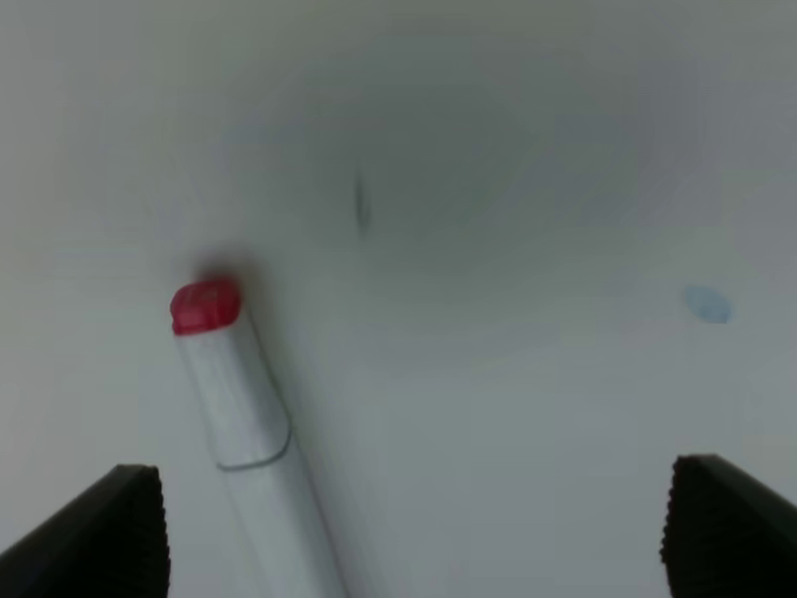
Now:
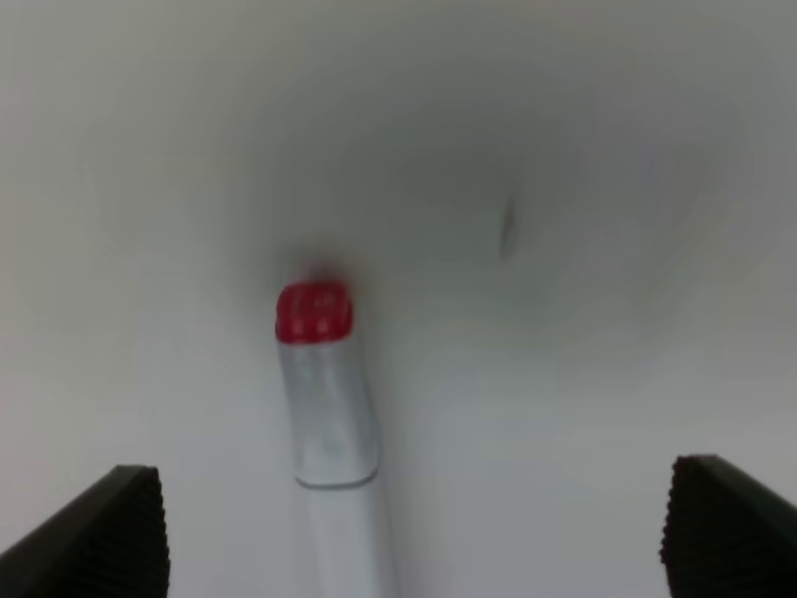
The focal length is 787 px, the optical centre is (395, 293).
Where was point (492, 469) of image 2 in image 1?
[402, 436]
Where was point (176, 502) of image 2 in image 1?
hidden
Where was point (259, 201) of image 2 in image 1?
[143, 215]
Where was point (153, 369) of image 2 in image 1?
[81, 382]
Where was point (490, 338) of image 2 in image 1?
[372, 312]
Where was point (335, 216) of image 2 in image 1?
[211, 220]
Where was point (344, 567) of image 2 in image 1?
[273, 541]
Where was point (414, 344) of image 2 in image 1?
[306, 327]
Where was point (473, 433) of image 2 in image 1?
[377, 404]
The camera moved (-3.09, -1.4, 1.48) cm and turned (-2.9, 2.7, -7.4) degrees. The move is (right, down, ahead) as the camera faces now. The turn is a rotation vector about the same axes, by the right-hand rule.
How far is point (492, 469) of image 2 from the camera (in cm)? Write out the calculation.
Same point in image 1: (402, 436)
Lens distortion: small
Without the rotation = (402, 436) rotated by (2.9, -2.7, 7.4) degrees = (349, 393)
Parallax in x = 349 - 492 = -143 px
Pixels from centre = 349 - 395 = -46 px
Depth = (focal length * move right - pixels from centre * move ahead) / parallax = (787 * (-3.09) - (-46) * 1.48) / (-143) = (-2431.83 - (-68.08)) / (-143) = -2363.75 / (-143) = 16.5 cm
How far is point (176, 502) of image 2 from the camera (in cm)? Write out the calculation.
Same point in image 1: hidden, so can't triangulate
Depth ~ 17.6 cm
